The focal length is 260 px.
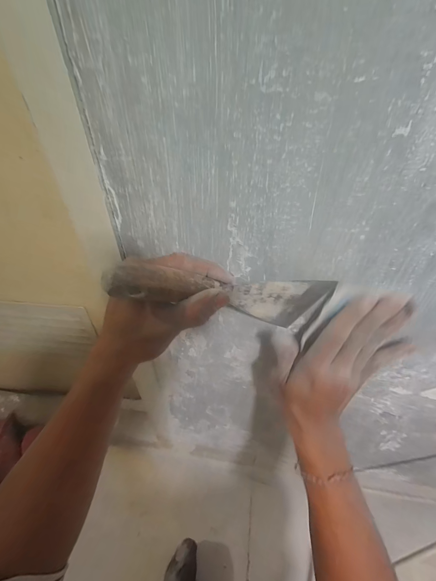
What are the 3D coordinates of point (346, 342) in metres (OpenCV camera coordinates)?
(0.114, 0.046, 0.232)

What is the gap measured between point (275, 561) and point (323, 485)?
41.7 centimetres

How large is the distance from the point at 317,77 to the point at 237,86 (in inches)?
1.63

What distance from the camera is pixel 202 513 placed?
532mm

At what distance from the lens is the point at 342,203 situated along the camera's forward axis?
175 mm

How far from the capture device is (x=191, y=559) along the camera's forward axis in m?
0.443

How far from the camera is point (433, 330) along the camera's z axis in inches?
9.23

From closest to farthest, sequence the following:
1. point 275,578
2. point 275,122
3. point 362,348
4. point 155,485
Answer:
point 275,122 → point 362,348 → point 275,578 → point 155,485

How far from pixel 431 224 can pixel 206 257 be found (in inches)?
6.35

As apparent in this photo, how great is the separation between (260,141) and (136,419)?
0.667 m

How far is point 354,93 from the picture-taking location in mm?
137

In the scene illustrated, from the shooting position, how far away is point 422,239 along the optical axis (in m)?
0.183

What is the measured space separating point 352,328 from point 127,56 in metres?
0.246

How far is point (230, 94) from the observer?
14.7 centimetres

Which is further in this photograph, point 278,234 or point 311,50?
point 278,234

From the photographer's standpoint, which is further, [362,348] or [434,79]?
[362,348]

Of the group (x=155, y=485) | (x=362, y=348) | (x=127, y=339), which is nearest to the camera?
(x=127, y=339)

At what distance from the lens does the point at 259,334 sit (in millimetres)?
283

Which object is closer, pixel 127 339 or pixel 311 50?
pixel 311 50

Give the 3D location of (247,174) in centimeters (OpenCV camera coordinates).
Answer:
(2.0, -7.7, 17.4)

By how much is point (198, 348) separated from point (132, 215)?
176 millimetres

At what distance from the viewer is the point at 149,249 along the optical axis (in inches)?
9.10

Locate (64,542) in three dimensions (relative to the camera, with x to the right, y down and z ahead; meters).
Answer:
(-0.129, 0.212, 0.221)
